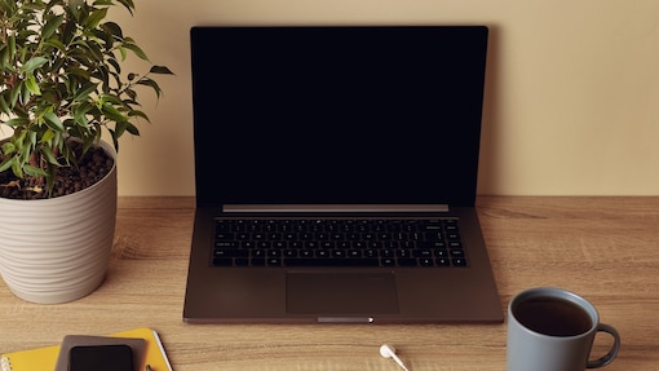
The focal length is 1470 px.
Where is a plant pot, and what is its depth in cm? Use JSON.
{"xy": [52, 239], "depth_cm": 163.2}
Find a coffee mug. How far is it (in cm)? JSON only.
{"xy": [553, 343], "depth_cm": 150.0}
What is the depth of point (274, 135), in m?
1.796
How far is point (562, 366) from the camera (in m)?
1.515
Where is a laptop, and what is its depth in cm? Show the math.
Location: (339, 176)
Endpoints: (318, 26), (354, 321)
Apparent span = √((354 - 318)² + (321 - 26)²) = 297 px
Physical span ≈ 35.7 cm
Depth = focal length · physical span / apparent span = 1470 · 35.7 / 297 = 176.7 cm
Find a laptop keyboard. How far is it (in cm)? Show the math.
Location: (339, 243)
Endpoints: (215, 241), (460, 243)
Apparent span = √((460 - 215)² + (243 - 241)²) = 245 px
Physical span ≈ 29.4 cm
Depth = focal length · physical span / apparent span = 1470 · 29.4 / 245 = 176.4 cm
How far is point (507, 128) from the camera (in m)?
1.850
